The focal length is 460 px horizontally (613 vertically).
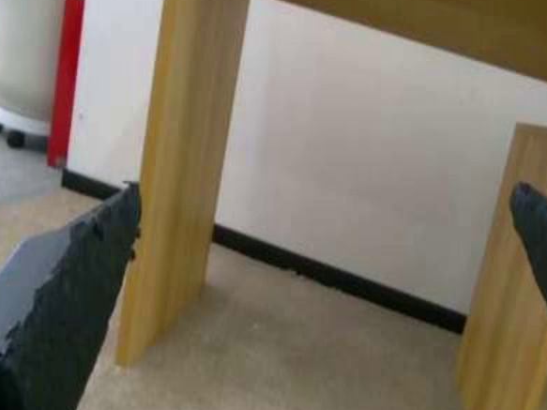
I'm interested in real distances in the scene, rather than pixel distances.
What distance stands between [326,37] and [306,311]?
58.6 centimetres

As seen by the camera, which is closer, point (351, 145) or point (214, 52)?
point (214, 52)

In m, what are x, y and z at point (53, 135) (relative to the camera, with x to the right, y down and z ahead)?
(-0.811, -0.194, 1.704)

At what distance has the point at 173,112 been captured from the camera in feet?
2.504

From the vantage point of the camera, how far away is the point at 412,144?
1.281m

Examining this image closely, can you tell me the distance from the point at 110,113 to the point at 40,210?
317mm

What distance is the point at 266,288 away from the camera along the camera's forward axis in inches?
48.72

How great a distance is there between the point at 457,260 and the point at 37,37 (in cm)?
161.9

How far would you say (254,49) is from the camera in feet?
4.409

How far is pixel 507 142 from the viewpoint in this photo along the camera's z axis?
48.24 inches

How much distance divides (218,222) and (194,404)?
69.3cm

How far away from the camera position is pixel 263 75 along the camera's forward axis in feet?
4.424

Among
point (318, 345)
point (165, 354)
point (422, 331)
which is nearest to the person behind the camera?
point (165, 354)

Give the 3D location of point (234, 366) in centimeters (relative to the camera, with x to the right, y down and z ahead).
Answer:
(-7.5, 23.6, 89.1)

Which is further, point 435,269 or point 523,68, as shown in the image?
point 435,269

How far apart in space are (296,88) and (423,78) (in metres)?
0.361

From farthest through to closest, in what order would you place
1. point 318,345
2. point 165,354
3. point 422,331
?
point 422,331, point 318,345, point 165,354

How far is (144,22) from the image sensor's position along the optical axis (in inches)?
55.74

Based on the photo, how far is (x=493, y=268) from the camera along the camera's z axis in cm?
93.5

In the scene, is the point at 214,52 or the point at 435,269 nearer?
the point at 214,52

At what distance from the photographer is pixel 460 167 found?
126.0cm

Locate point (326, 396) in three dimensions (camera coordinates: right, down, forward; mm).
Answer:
(104, 279, 880)

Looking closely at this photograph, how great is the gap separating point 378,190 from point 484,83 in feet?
1.200
